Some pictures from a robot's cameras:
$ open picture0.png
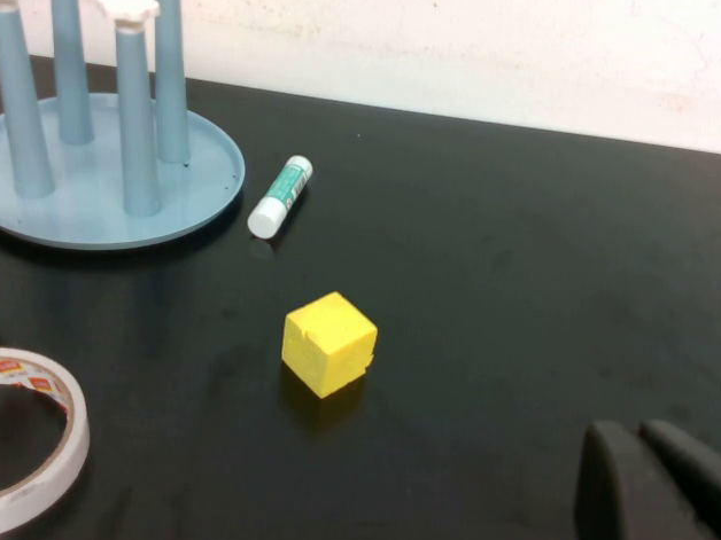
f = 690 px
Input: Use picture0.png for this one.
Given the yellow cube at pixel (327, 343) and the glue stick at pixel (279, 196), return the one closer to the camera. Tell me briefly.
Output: Looks like the yellow cube.
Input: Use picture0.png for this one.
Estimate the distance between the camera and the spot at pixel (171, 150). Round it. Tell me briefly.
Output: 0.52m from the camera.
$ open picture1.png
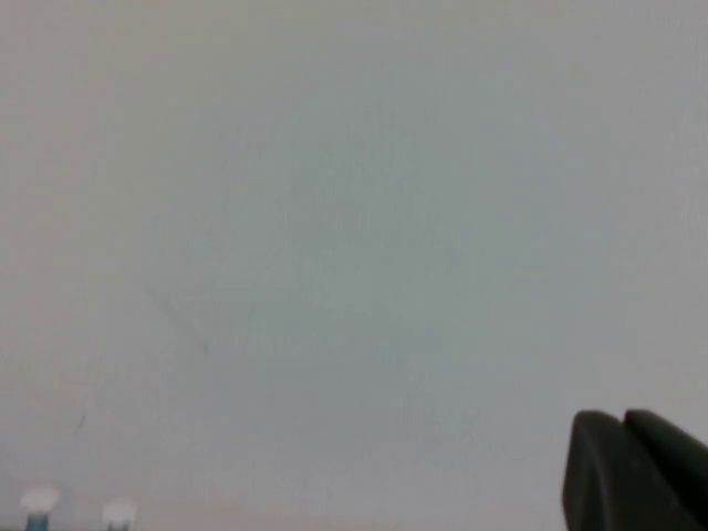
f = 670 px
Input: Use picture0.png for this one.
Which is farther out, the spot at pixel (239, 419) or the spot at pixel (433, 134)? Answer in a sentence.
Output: It would be the spot at pixel (433, 134).
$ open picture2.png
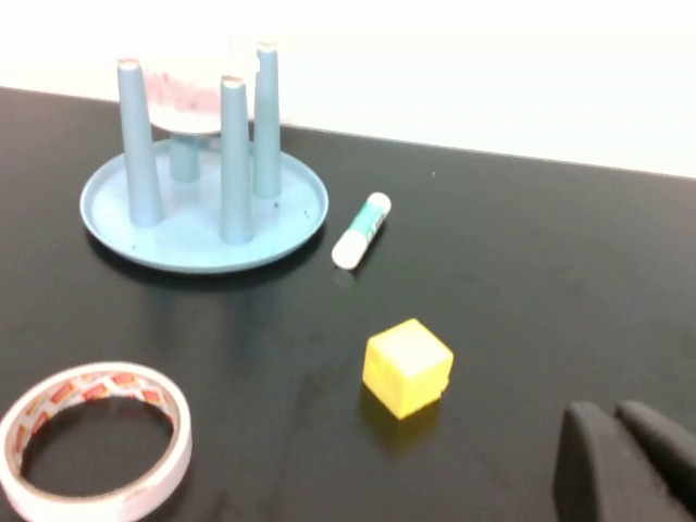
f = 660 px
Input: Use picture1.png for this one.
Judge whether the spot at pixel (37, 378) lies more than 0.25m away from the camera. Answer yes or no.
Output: yes
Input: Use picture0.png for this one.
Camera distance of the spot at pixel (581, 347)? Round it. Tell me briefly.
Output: Depth: 0.44m.
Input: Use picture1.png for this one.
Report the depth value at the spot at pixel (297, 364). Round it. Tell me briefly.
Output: Maybe 0.51m.
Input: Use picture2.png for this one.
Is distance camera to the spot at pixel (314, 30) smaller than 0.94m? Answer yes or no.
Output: yes
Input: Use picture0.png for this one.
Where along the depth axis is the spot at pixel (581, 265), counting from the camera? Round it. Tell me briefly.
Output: Approximately 0.51m.
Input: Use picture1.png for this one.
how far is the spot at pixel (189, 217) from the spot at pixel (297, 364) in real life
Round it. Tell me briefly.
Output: About 0.14m, straight-line.
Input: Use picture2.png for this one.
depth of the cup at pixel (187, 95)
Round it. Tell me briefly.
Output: 0.47m, roughly.
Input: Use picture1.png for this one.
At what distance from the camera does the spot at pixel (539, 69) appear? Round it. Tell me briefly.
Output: 0.46m, roughly.
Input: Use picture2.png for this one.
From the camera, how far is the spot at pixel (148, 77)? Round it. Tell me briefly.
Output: Estimated at 0.47m.
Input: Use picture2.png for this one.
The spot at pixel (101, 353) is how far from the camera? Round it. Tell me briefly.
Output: Somewhere near 0.39m.
